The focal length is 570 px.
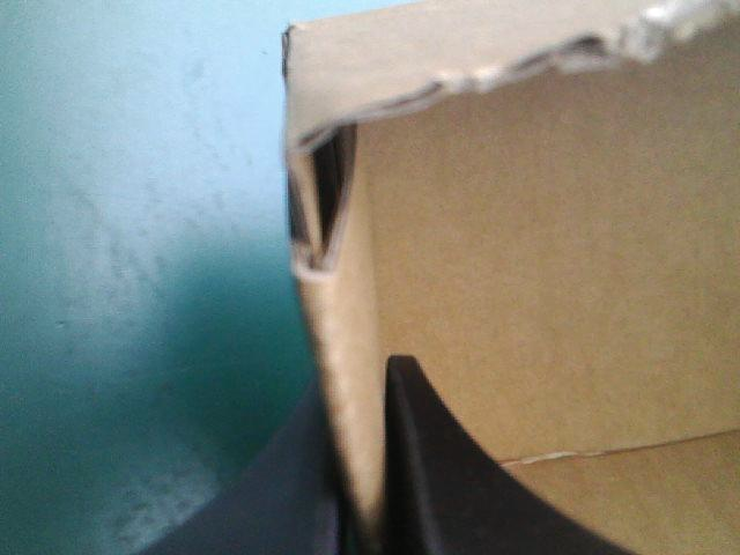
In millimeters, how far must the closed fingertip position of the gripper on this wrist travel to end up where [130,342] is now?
155

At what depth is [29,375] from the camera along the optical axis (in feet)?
0.727

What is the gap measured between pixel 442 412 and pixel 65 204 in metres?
0.205

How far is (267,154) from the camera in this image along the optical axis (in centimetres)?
28.2

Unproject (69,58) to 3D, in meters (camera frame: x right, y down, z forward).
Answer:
(-0.127, -0.082, 0.250)

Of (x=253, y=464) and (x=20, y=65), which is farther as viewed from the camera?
(x=20, y=65)

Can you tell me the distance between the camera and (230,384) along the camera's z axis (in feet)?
0.832

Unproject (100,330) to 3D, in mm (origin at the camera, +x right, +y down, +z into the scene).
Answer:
(-108, 33, 235)

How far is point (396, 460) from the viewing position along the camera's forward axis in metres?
0.090

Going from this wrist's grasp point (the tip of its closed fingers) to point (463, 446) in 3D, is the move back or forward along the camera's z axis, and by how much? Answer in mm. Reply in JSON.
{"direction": "back", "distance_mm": 38}

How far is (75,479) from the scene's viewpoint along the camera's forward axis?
222mm

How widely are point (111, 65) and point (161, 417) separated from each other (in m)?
0.156

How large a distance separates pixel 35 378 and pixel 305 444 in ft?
0.603

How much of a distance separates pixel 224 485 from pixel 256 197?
129mm

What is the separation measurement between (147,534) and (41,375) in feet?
0.248

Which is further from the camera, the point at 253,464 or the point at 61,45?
the point at 61,45

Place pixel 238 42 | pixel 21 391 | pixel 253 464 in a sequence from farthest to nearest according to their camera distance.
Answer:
pixel 238 42 > pixel 21 391 > pixel 253 464

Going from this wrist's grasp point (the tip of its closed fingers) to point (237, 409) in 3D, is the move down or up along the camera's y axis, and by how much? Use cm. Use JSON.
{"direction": "down", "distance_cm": 4.0}

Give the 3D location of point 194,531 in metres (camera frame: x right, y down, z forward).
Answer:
(-0.018, 0.030, 0.062)

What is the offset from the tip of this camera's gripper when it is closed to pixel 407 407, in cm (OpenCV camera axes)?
(0.5, -0.6, -2.7)

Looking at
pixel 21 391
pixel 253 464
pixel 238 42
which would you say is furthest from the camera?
pixel 238 42

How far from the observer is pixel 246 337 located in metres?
0.261

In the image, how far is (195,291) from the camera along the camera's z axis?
25.5 centimetres

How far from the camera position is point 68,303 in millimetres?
232

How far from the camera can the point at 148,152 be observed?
0.842ft

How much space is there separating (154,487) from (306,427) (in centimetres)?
17.8

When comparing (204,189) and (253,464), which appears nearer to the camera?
(253,464)
